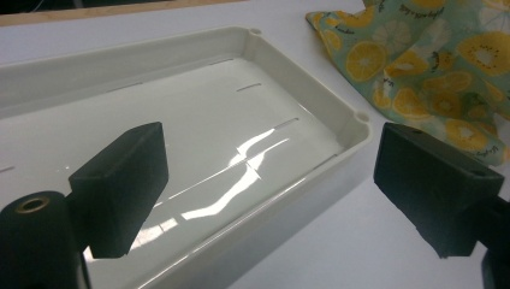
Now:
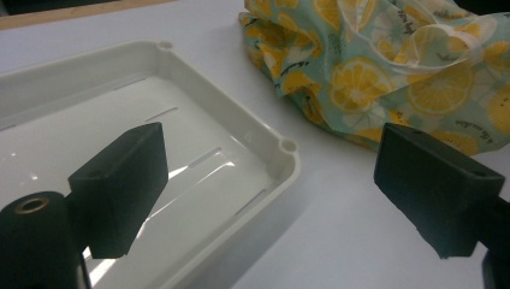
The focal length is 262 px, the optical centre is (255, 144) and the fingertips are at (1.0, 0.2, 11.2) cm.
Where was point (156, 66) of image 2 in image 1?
[243, 49]
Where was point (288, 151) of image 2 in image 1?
[362, 121]
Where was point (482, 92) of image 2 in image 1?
out of view
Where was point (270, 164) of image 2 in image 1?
[341, 134]
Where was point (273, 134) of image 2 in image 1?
[349, 107]
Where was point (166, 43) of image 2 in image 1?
[256, 30]
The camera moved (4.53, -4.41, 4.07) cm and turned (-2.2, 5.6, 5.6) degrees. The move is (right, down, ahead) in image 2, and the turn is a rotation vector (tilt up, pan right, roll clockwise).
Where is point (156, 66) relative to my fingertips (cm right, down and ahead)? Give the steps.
Match in image 1: (243, 49)
Lens distortion: small
Without the rotation = (243, 49) rotated by (2.2, -5.6, -5.6) degrees = (207, 39)
Disparity in x = 207 - 156 = 51 px
Pixels from centre = 207 - 255 = -48 px
Depth = (focal length × move right - pixels from centre × move ahead) / disparity = (262 × 4.53 - (-48) × 4.07) / 51 = (1186.86 - (-195.36)) / 51 = 1382.22 / 51 = 27.1 cm
Right of the camera = (x - centre x) × depth / focal length = (156 - 255) × 27.1 / 262 = -10.2 cm
Down from the camera = (y - centre y) × depth / focal length = (66 - 144) × 27.1 / 262 = -8.1 cm
From the fingertips = (right, down, depth) - fingertips = (-10.2, -8.1, 27.1) - (1.0, 0.2, 11.2) = (-11.2, -8.3, 15.9) cm
Between the fingers? no
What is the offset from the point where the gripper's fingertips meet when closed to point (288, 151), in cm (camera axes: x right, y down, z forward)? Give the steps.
Match in image 1: (362, 121)
Lens distortion: small
Without the rotation = (362, 121) rotated by (2.2, -5.6, -5.6) degrees = (331, 103)
Disparity in y = 103 - 151 = -48 px
Pixels from centre = 103 - 144 = -41 px
Depth = (focal length × move down - pixels from centre × move ahead) / disparity = (262 × (-4.41) - (-41) × 4.07) / (-48) = (-1155.42 - (-166.87)) / (-48) = -988.55 / (-48) = 20.6 cm
Right of the camera = (x - centre x) × depth / focal length = (288 - 255) × 20.6 / 262 = 2.6 cm
Down from the camera = (y - centre y) × depth / focal length = (151 - 144) × 20.6 / 262 = 0.6 cm
From the fingertips = (right, down, depth) - fingertips = (2.6, 0.6, 20.6) - (1.0, 0.2, 11.2) = (1.6, 0.4, 9.4) cm
Between the fingers? no
